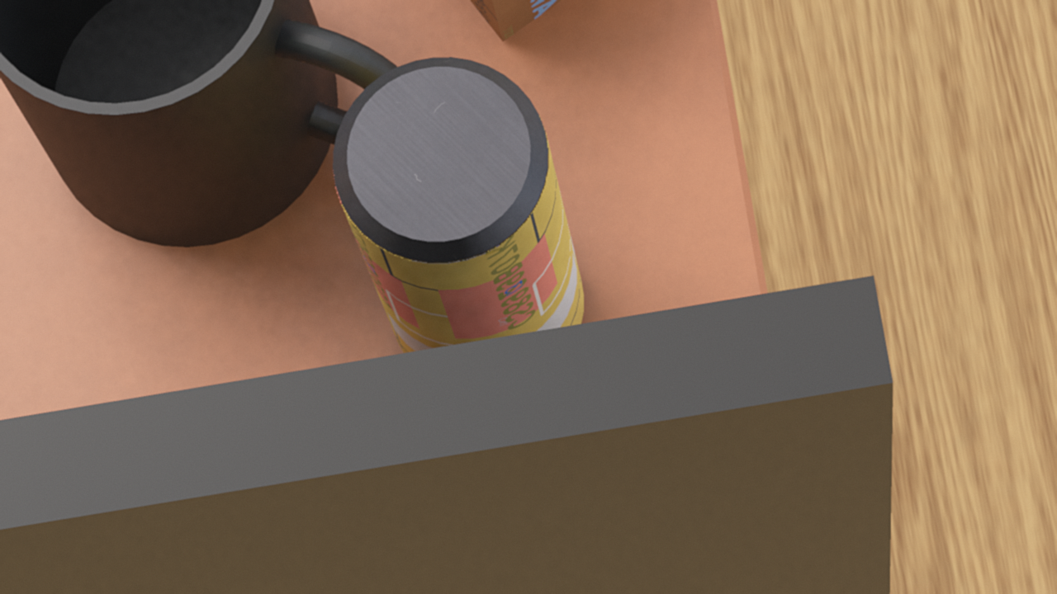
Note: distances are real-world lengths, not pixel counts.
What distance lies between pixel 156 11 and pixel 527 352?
0.446 meters

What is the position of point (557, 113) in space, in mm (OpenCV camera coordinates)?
(8, -51, 1128)

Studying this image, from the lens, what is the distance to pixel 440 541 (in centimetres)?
77.2

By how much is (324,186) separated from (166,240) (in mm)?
46

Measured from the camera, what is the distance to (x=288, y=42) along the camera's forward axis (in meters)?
1.037

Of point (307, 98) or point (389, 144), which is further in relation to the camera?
point (307, 98)

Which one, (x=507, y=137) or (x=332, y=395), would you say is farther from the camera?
(x=507, y=137)

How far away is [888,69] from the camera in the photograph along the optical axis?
2.128 meters

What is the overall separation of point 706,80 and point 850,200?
0.989 metres

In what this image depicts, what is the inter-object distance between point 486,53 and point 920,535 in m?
0.962

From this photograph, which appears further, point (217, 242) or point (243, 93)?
point (217, 242)

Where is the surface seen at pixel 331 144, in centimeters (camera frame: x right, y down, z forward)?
(-5.5, -4.3, 113.1)

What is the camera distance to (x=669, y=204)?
111.8cm

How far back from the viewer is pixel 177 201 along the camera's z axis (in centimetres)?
108.7

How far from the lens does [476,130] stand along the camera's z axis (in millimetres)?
986

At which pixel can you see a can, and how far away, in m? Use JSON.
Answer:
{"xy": [457, 205], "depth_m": 0.981}

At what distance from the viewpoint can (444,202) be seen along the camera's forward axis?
981 mm

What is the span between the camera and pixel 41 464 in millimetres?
719
